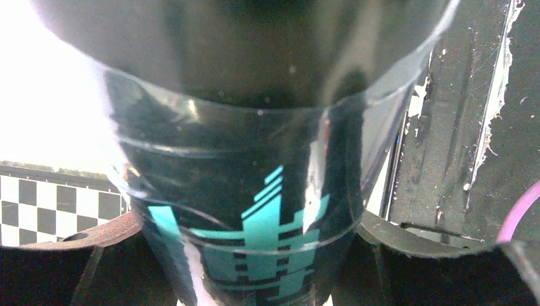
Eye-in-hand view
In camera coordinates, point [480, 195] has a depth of 0.245 metres.
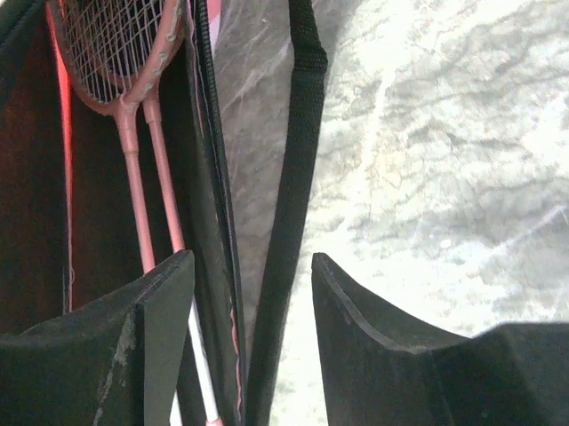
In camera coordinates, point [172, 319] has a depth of 0.113 metres.
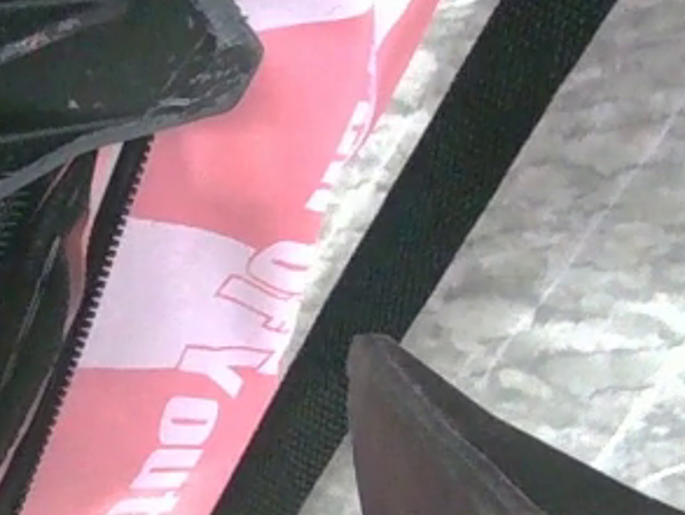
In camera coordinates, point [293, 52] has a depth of 0.147 metres.
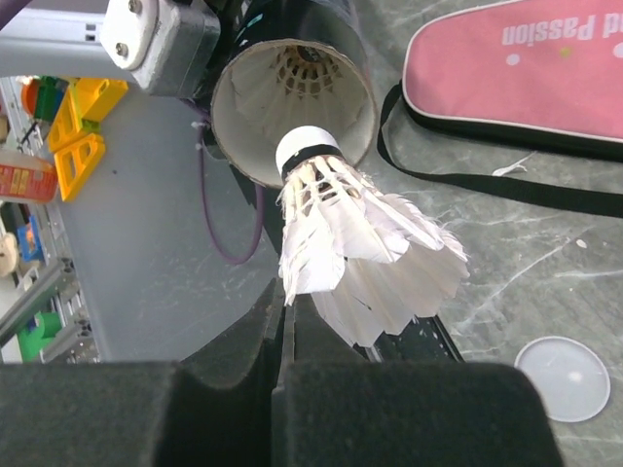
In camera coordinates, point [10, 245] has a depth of 2.270 metres.
